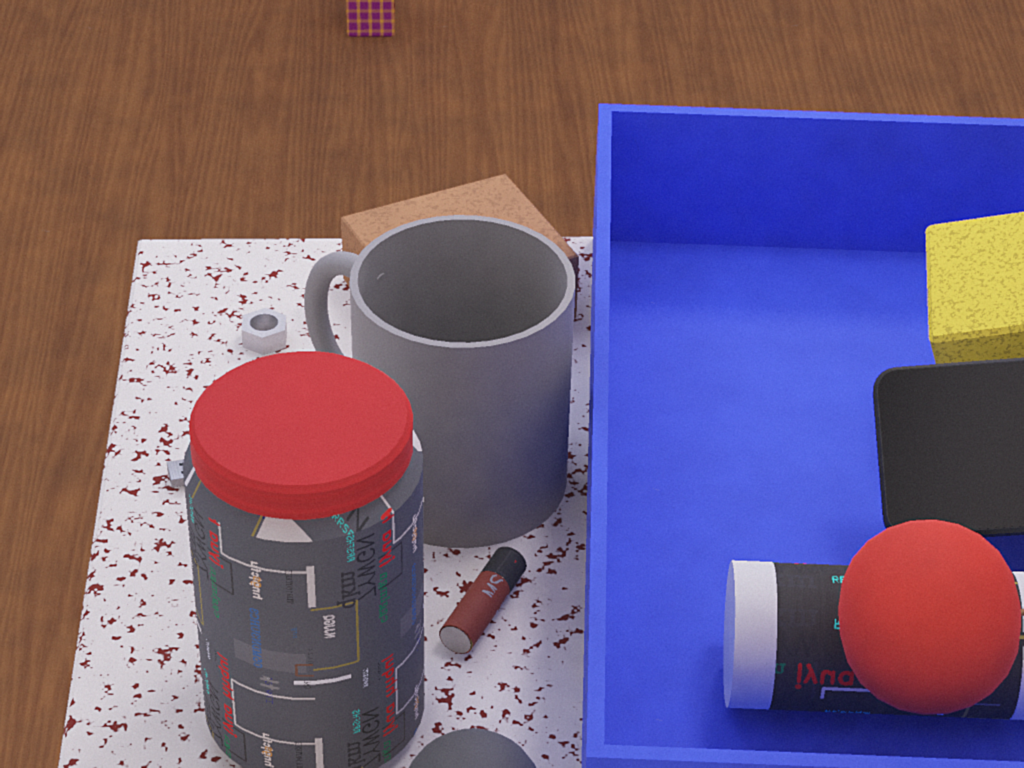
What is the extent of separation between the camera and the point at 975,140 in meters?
1.070

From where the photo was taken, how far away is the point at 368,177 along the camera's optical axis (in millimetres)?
2259

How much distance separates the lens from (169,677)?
88.7cm

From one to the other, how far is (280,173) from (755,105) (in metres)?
0.489

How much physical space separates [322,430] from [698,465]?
250 millimetres

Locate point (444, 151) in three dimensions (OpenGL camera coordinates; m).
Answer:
(-0.066, 0.228, -2.297)

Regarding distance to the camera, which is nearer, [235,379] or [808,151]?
[235,379]

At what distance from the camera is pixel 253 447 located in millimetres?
772

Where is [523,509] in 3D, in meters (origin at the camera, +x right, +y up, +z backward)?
(0.005, -0.051, -0.944)

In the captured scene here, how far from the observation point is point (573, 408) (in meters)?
1.018

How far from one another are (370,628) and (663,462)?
0.222 m

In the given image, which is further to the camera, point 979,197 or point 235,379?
point 979,197

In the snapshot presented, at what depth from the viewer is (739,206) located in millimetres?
1097

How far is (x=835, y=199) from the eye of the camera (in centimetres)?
109.3

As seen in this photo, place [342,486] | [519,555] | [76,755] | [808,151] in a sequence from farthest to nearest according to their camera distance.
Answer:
[808,151], [519,555], [76,755], [342,486]

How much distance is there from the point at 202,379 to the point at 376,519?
0.275m

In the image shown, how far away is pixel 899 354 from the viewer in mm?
1047
